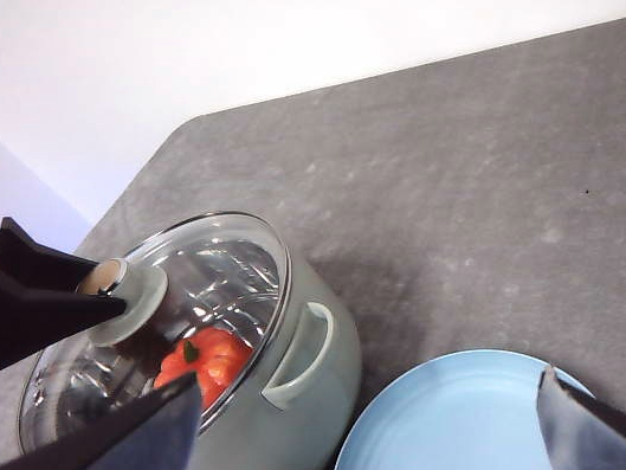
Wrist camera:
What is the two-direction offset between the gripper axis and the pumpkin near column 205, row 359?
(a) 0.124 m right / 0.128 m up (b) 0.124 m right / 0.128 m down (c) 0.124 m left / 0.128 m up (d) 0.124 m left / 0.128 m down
(d) 0.124 m left / 0.128 m down
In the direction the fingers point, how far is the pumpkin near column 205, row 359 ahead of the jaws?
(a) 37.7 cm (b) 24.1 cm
(b) 24.1 cm
